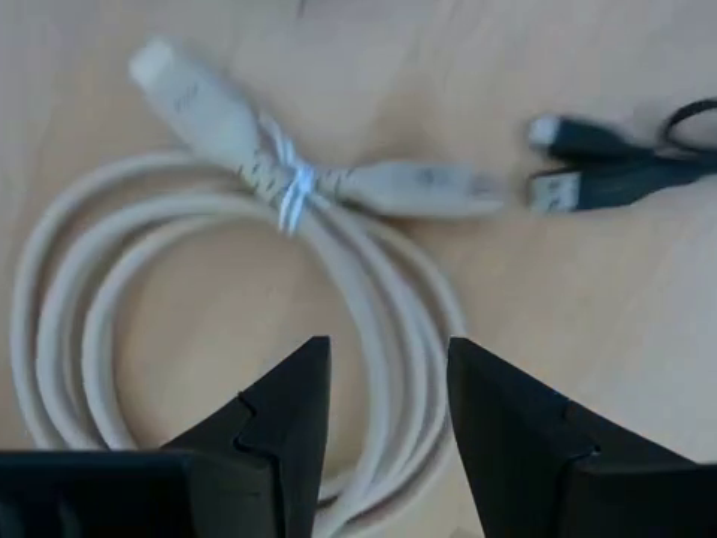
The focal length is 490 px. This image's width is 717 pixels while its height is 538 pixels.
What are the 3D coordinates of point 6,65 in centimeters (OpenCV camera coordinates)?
(-11.0, -6.4, 14.7)

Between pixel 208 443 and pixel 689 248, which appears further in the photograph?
pixel 689 248

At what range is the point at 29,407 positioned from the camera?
16.7 centimetres

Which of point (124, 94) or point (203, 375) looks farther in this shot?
point (203, 375)

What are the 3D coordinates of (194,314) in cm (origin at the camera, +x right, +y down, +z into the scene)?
(-5.6, 1.6, 16.3)

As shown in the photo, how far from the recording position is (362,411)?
0.564 feet

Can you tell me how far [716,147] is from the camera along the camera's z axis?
5.86 inches

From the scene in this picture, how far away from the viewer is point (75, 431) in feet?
0.542

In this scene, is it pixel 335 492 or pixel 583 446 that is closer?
pixel 583 446

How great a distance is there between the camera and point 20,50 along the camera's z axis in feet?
0.479

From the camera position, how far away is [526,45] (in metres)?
0.143

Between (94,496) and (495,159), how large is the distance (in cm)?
14.1

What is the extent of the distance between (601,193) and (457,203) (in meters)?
0.043

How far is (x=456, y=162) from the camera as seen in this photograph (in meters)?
0.152

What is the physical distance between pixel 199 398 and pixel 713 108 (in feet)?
0.619

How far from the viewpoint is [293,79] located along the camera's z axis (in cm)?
14.7

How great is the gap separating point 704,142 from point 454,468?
0.440 ft

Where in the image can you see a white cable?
[233, 284]
